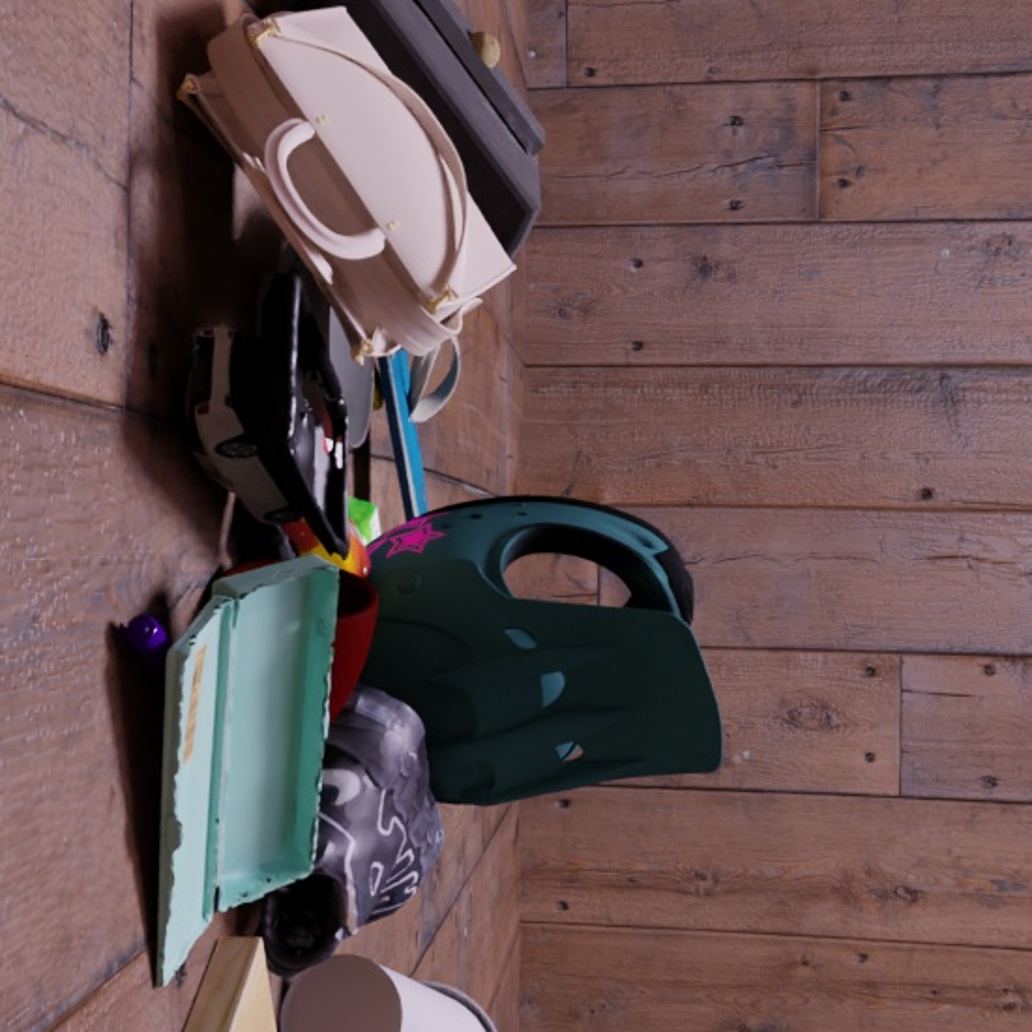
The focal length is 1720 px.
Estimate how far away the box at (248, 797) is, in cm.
84.2
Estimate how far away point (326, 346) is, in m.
1.010
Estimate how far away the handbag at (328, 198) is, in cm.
87.3
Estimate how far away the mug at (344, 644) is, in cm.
94.5
